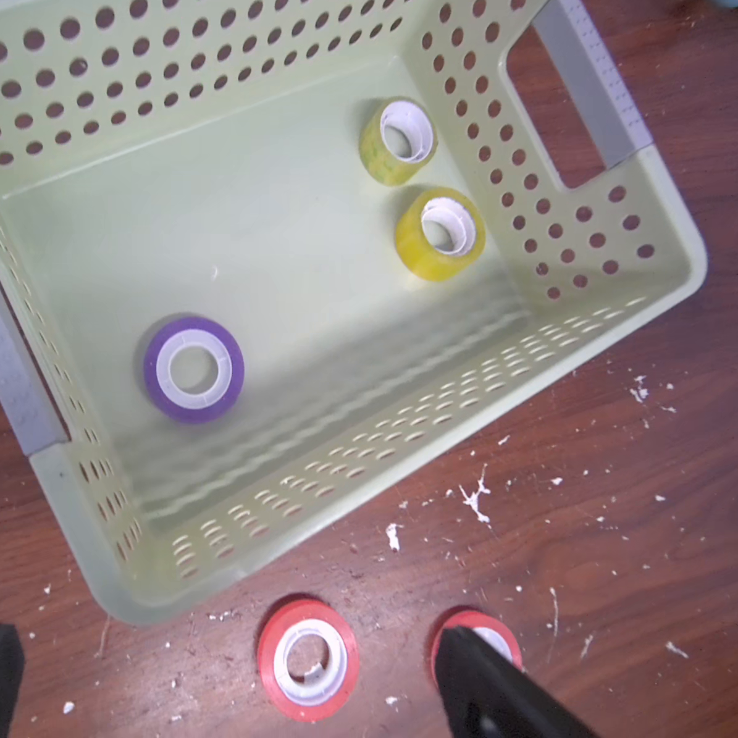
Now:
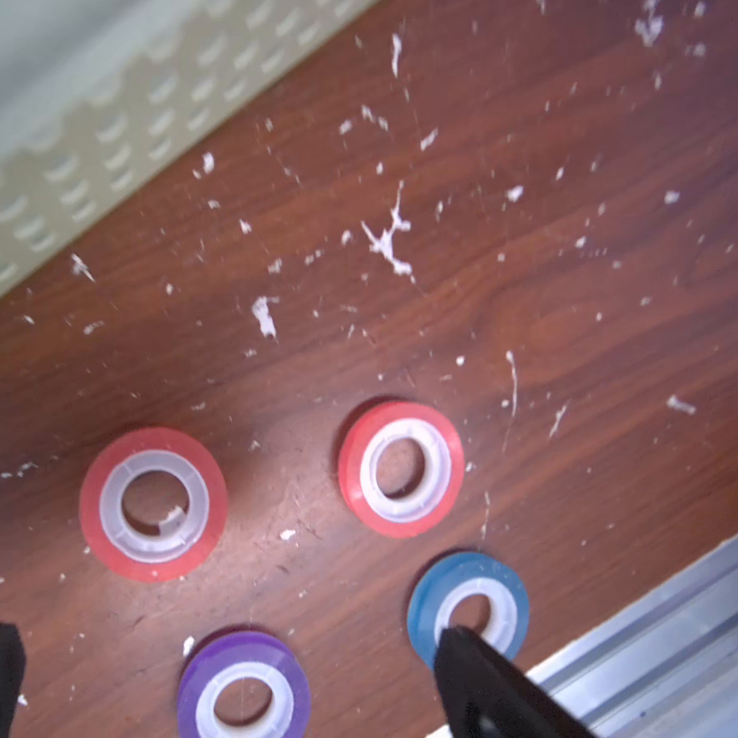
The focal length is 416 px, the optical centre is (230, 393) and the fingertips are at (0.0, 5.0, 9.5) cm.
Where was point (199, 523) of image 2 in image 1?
[335, 681]
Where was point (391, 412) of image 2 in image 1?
[471, 619]
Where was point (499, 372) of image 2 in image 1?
[546, 601]
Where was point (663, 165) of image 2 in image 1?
[653, 477]
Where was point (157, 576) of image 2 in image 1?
[303, 716]
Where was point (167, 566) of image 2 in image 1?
[310, 709]
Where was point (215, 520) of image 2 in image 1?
[348, 682]
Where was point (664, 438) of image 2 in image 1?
[666, 674]
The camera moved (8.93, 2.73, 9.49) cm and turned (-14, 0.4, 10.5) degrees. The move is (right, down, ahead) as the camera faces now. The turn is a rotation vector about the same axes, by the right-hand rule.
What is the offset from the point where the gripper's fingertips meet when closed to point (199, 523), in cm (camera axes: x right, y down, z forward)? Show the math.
Same point in image 1: (335, 681)
Lens distortion: small
Corrected for the turn = (335, 681) rotated by (14, -0.4, -10.5) degrees = (356, 530)
Disparity in x = 356 - 199 = 157 px
Pixels from centre = 356 - 230 = 126 px
Depth = (focal length * move right - pixels from centre * move ahead) / disparity = (416 * 8.93 - 126 * 9.49) / 157 = (3714.88 - 1195.74) / 157 = 2519.14 / 157 = 16.0 cm
Right of the camera ~ -1.2 cm
Down from the camera ~ 4.7 cm
From the fingertips = (right, down, depth) - fingertips = (-1.2, 4.7, 16.0) - (0.0, 5.0, 9.5) = (-1.2, -0.3, 6.5) cm
Would closing now pinch that exact spot? no
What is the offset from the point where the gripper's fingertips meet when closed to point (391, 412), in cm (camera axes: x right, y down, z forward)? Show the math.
Same point in image 1: (471, 619)
Lens distortion: small
Corrected for the turn = (471, 619) rotated by (14, -0.4, -10.5) degrees = (473, 459)
Disparity in x = 473 - 391 = 82 px
Pixels from centre = 473 - 230 = 243 px
Depth = (focal length * move right - pixels from centre * move ahead) / disparity = (416 * 8.93 - 243 * 9.49) / 82 = (3714.88 - 2306.07) / 82 = 1408.81 / 82 = 17.2 cm
Right of the camera = (x - centre x) * depth / focal length = (391 - 230) * 17.2 / 416 = 6.7 cm
Down from the camera = (y - centre y) * depth / focal length = (412 - 393) * 17.2 / 416 = 0.8 cm
From the fingertips = (right, down, depth) - fingertips = (6.7, 0.8, 17.2) - (0.0, 5.0, 9.5) = (6.7, -4.2, 7.7) cm
Would closing now pinch that exact spot? no
